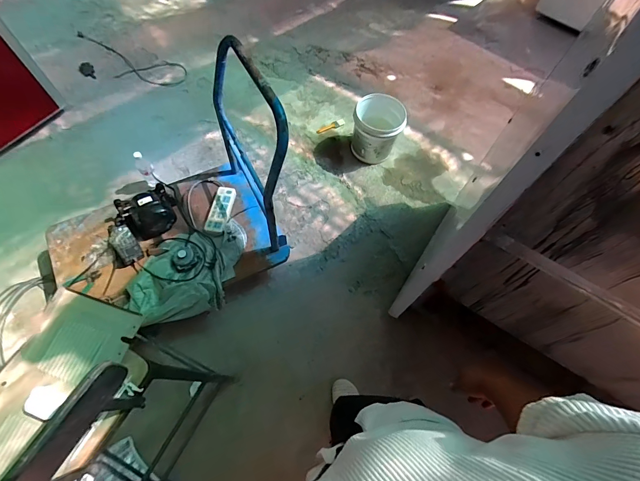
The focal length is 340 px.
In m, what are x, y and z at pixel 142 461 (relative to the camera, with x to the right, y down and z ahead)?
(-0.620, 0.770, 1.179)

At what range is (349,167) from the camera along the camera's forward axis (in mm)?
1809

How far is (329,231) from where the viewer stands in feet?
5.415

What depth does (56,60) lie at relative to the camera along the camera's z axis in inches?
77.70

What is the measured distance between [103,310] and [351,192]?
124.4 cm

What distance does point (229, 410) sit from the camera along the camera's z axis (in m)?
1.315

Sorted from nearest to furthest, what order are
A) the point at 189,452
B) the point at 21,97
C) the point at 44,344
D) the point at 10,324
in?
1. the point at 44,344
2. the point at 189,452
3. the point at 10,324
4. the point at 21,97

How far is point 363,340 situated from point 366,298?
0.187 meters

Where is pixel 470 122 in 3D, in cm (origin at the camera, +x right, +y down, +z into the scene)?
(84.6, -66.1, 189.8)

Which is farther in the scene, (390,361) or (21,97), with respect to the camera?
(21,97)

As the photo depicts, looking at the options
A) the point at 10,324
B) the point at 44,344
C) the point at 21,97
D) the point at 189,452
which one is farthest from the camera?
the point at 21,97

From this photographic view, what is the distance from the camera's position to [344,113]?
6.326 feet

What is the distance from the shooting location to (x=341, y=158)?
6.008 ft

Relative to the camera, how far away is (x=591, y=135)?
0.508 metres

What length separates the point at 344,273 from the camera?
61.70 inches

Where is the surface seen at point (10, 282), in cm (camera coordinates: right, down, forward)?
(-131.3, 17.6, 143.6)

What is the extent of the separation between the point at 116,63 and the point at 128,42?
0.187 meters

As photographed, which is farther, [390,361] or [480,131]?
[480,131]

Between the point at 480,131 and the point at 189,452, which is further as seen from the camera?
the point at 480,131

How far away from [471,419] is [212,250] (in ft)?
3.996

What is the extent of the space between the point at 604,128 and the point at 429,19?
7.557 ft

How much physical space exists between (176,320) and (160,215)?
42.1cm

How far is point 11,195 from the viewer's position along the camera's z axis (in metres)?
1.714
